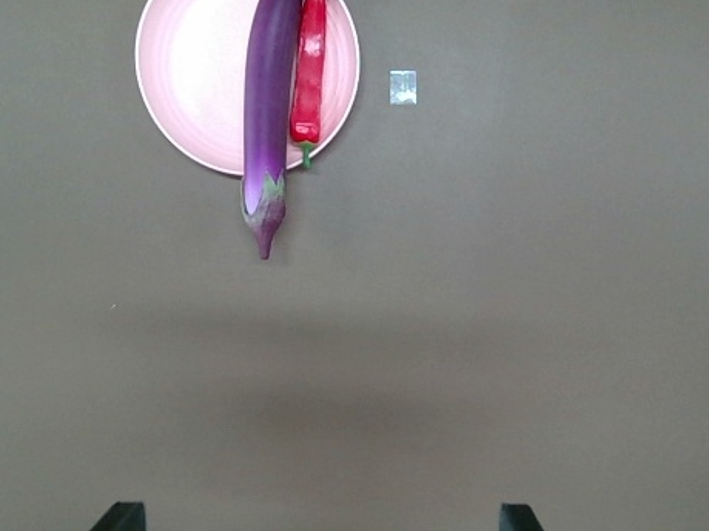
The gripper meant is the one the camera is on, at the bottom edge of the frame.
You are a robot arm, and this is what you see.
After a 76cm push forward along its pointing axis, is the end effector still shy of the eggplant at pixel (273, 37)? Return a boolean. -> False
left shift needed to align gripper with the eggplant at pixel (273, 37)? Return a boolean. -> True
